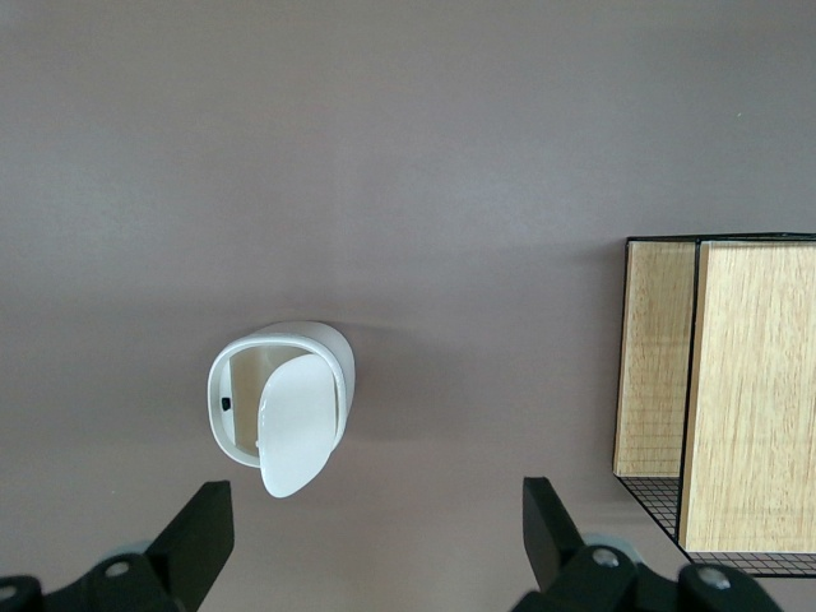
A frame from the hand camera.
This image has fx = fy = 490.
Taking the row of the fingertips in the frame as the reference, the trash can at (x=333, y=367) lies above it.
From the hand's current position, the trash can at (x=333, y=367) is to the left.
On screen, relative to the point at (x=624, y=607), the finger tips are higher.
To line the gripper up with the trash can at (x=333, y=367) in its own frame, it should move 6.9 cm left and 4.5 cm down.
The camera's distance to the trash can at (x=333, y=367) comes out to 47.0 cm.
